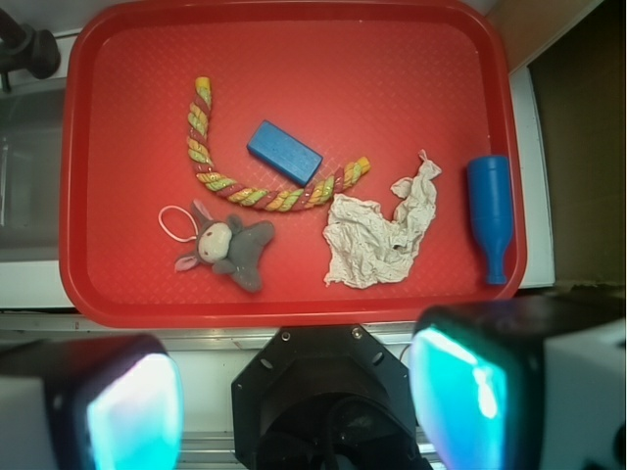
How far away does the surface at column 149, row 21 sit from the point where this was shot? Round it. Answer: 28 centimeters
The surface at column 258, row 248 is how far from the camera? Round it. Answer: 26 centimeters
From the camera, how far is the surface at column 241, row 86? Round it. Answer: 29 centimeters
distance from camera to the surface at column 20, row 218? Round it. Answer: 28 centimeters
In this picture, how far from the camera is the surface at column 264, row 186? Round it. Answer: 28 centimeters
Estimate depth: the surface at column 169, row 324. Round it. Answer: 26 centimeters
